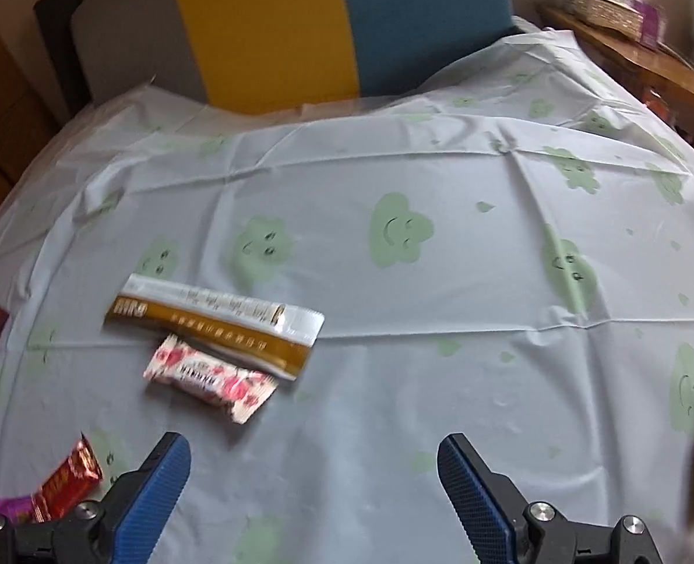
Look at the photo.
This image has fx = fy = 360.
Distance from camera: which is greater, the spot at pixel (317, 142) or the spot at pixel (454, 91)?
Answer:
Of the spot at pixel (317, 142) and the spot at pixel (454, 91), the more remote from the camera is the spot at pixel (454, 91).
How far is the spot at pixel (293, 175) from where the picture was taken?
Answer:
The spot at pixel (293, 175) lies at roughly 29.8 cm from the camera.
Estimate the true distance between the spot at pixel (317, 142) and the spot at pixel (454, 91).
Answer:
The actual distance between the spot at pixel (317, 142) and the spot at pixel (454, 91) is close to 45.5 cm.
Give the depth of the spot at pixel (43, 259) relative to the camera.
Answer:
The range from the camera to the spot at pixel (43, 259) is 29.9 cm.
